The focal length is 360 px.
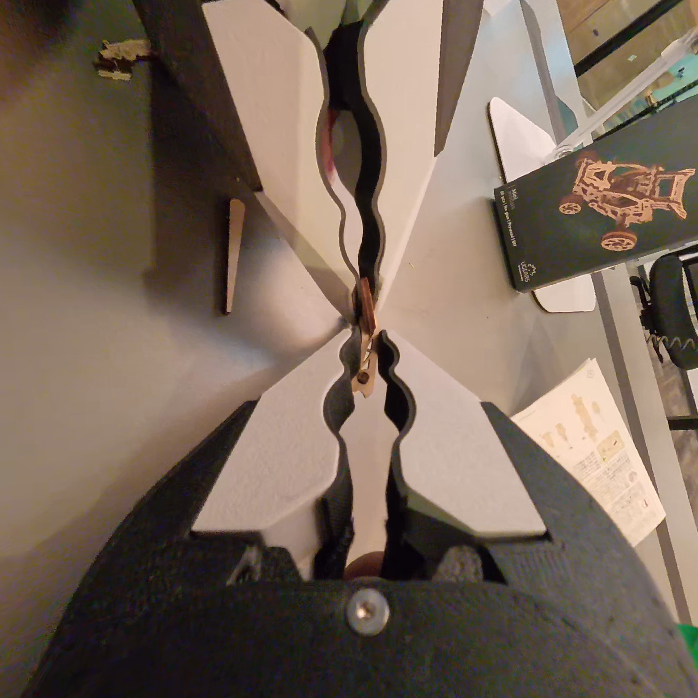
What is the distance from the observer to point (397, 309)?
8.62 inches

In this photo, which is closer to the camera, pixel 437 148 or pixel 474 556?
pixel 474 556

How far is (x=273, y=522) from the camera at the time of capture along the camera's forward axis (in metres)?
0.064

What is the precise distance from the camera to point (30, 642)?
0.101 m

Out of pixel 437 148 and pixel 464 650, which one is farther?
pixel 437 148

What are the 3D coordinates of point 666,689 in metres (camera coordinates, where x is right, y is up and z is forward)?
(0.041, -0.043, 0.042)

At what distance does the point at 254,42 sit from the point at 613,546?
0.135 m

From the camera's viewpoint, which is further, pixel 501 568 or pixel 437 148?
pixel 437 148

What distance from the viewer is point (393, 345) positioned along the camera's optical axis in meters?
0.117

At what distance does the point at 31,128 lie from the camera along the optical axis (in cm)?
13.1

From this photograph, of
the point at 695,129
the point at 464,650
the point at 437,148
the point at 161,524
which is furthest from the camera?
the point at 695,129

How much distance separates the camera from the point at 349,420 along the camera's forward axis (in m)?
0.180

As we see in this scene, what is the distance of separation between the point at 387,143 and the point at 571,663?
0.127 metres

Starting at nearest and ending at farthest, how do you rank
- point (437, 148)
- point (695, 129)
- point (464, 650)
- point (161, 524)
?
point (464, 650), point (161, 524), point (437, 148), point (695, 129)

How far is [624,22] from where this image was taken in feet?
8.249

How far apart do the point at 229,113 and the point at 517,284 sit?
267 mm

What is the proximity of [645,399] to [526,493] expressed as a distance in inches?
22.35

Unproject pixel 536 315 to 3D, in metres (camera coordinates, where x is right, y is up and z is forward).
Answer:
(0.179, 0.031, 0.332)

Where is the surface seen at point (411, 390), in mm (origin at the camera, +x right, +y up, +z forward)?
(17, -11, 96)

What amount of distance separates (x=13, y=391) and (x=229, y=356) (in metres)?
0.064

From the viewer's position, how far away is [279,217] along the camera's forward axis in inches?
4.68

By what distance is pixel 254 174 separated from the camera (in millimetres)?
109

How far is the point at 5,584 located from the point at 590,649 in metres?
0.140
